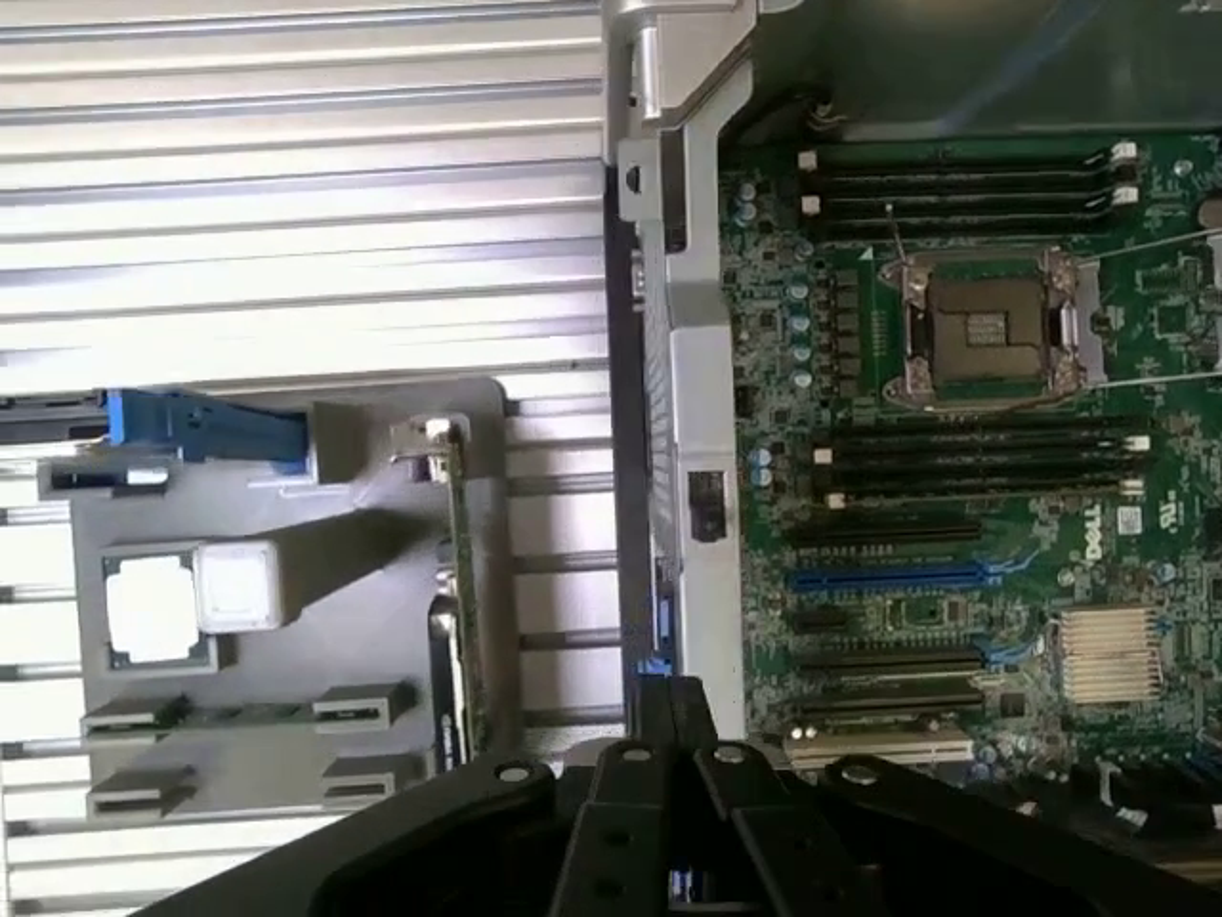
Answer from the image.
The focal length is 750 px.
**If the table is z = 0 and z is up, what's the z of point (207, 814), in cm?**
0.0cm

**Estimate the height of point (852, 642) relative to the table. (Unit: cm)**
2.0cm

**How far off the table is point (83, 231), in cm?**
0.0cm

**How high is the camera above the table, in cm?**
37.7cm

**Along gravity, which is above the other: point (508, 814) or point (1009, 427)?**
point (508, 814)

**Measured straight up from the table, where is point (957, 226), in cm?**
2.2cm

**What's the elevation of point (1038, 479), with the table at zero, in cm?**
2.4cm

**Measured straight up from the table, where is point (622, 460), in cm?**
1.6cm

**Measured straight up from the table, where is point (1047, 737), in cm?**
2.0cm

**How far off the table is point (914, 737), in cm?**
2.7cm

